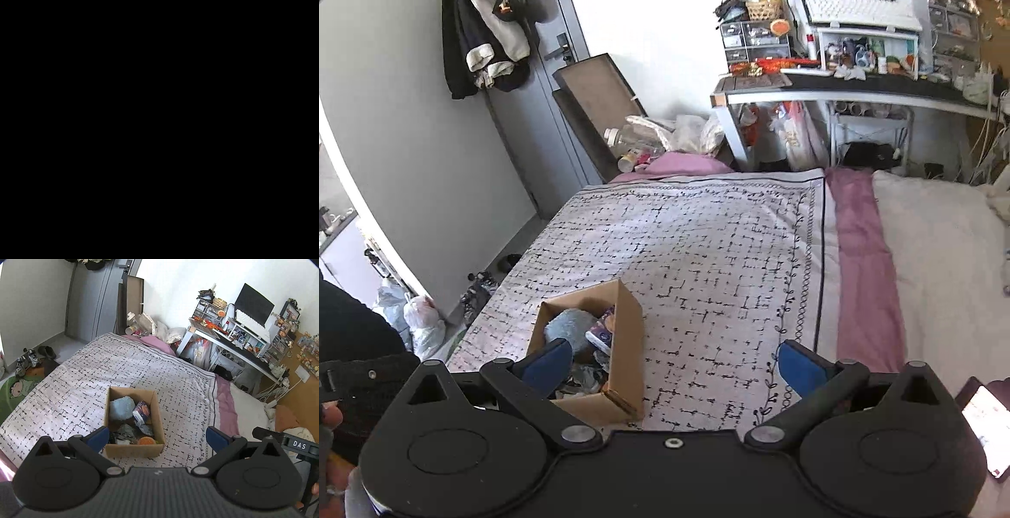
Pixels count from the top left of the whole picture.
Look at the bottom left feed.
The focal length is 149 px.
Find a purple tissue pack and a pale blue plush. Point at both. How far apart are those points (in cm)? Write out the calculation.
Purple tissue pack: at (142, 412), depth ≈ 46.9 cm
Pale blue plush: at (122, 408), depth ≈ 42.1 cm
Difference in the image plane ≈ 5.7 cm
Depth difference = 46.9 − 42.1 = 4.8 cm
Distance = √(difference in the image plane² + depth difference²) = √(5.7² + 4.8²) = 7.5 cm
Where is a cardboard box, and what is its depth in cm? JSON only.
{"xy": [157, 416], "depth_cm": 44.0}
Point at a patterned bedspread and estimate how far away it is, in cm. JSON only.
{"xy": [83, 382], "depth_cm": 55.6}
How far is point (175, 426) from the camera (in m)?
0.539
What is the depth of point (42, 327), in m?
1.127
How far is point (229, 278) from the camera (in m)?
0.864
